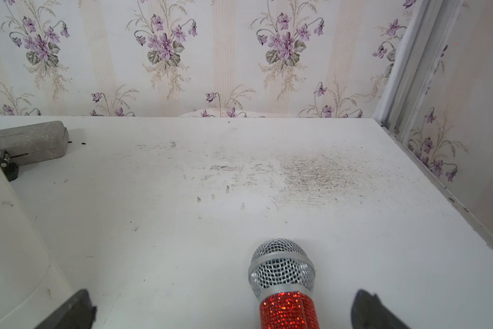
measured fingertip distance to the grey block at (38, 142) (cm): 39
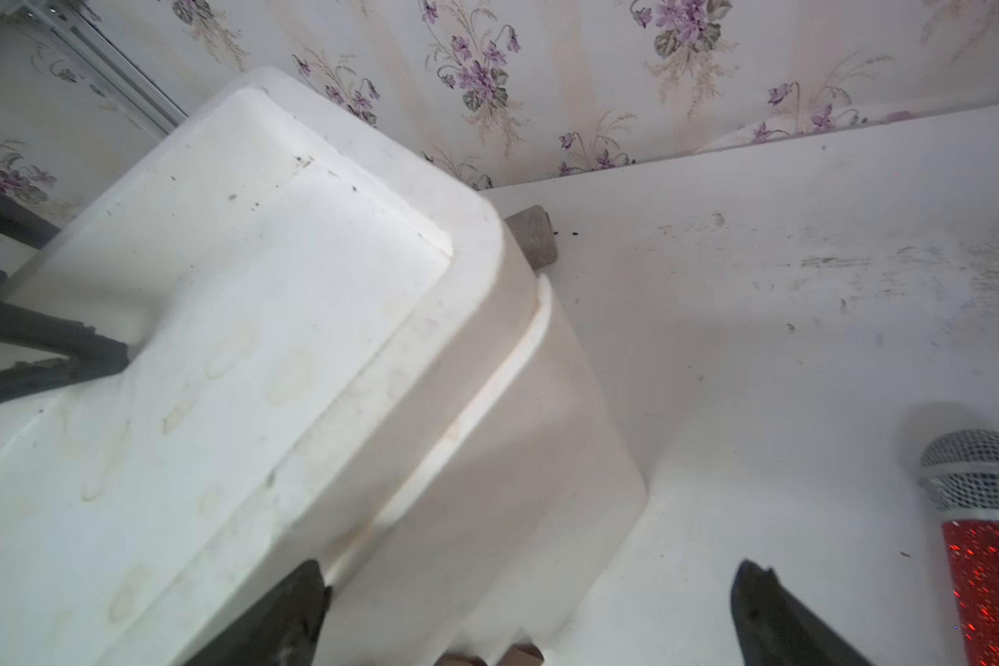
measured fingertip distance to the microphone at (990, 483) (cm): 25
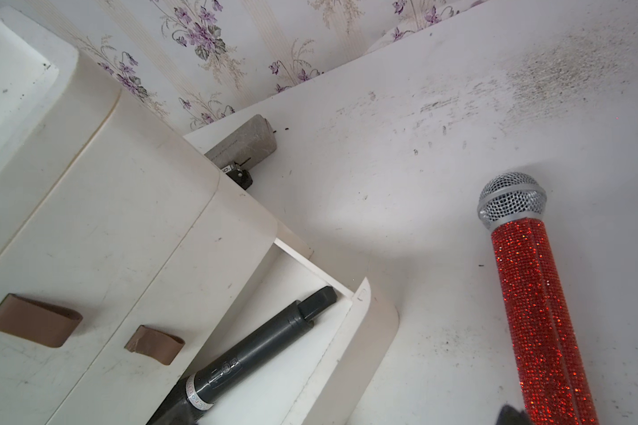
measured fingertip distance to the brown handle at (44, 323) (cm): 21
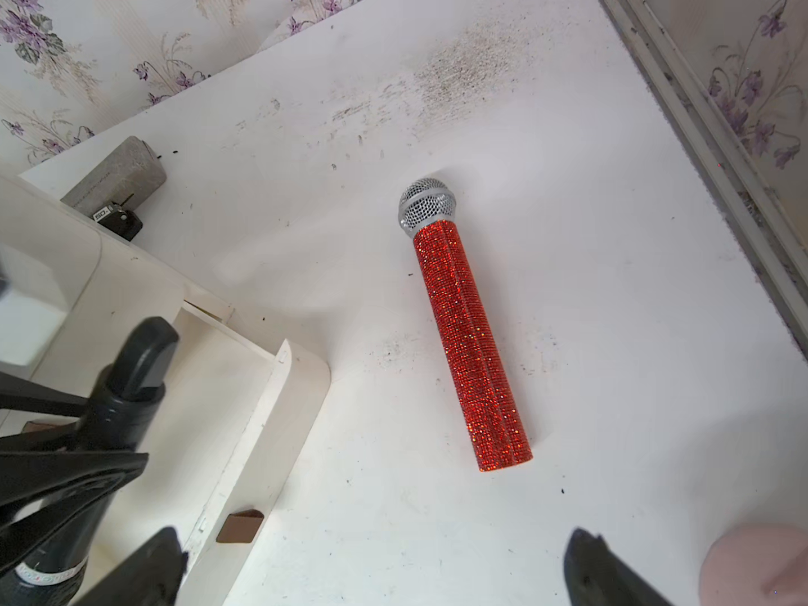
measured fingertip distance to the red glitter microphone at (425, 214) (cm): 27
